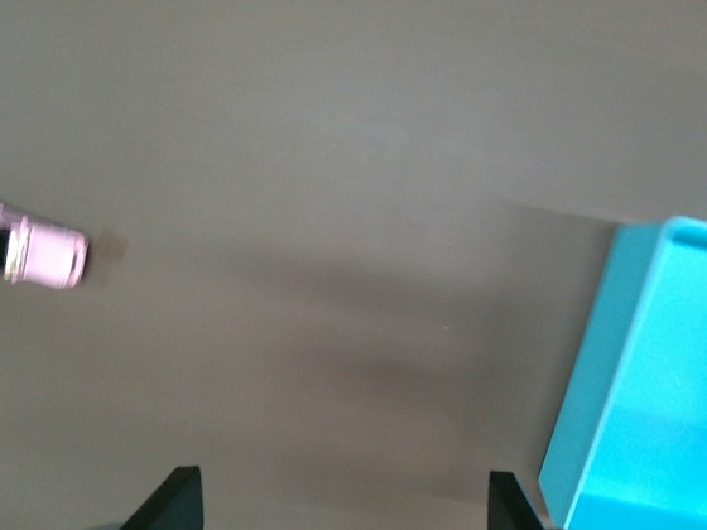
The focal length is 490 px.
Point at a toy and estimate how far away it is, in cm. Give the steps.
Location: (43, 256)
Edges: (13, 282), (36, 218)
Size in pixels = √((36 - 13)² + (282 - 218)²) = 68 px
Physical size ≈ 6.6 cm
Depth = focal length × physical size / size in pixels = 490 × 6.6 / 68 = 47.6 cm
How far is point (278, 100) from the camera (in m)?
0.462
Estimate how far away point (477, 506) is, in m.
0.551
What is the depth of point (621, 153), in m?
0.470
